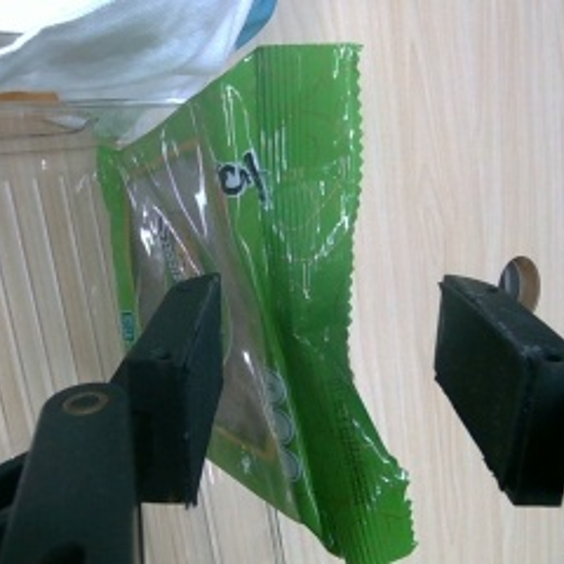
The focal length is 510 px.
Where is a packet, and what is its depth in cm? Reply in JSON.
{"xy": [233, 186], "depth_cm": 10.0}
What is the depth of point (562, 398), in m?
0.070
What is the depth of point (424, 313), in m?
0.325
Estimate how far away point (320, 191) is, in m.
0.099
